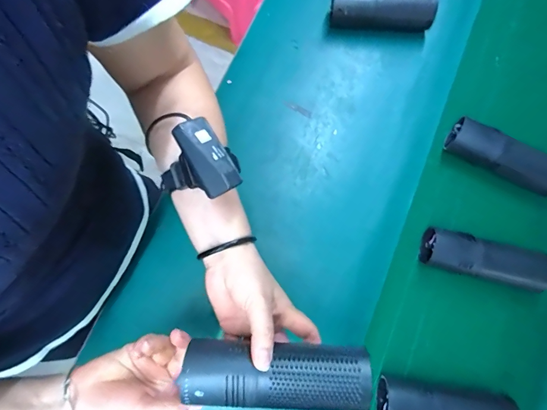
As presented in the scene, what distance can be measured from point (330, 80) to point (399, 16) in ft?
0.50

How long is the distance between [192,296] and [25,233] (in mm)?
330

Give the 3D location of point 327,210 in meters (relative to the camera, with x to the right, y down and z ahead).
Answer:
(0.083, 0.008, 0.526)

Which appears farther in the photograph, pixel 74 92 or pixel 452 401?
pixel 452 401

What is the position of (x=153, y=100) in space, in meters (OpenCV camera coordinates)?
(-0.116, -0.101, 0.339)

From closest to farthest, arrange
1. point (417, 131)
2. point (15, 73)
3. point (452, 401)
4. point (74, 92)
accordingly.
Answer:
point (15, 73)
point (74, 92)
point (452, 401)
point (417, 131)

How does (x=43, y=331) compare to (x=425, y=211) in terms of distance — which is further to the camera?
(x=425, y=211)

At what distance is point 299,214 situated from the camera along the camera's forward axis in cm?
52.7

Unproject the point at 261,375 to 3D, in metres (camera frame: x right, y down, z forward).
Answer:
(-0.010, 0.145, 0.295)

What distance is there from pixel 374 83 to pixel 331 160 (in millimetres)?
156

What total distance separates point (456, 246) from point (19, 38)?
487 millimetres

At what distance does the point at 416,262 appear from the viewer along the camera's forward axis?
1.770 ft

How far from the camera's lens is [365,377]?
0.29 meters

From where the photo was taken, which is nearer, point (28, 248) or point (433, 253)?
point (28, 248)

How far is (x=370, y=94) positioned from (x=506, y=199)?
0.26m

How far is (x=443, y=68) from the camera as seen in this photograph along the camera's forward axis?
22.34 inches

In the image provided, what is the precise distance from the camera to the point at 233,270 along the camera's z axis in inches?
12.78

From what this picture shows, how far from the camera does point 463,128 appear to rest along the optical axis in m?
0.51

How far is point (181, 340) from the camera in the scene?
33.1 cm

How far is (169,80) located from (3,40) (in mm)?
171

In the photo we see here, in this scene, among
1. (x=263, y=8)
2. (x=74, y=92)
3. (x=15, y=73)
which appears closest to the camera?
(x=15, y=73)

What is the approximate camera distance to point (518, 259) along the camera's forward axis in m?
0.45

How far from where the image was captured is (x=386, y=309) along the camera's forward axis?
0.54m
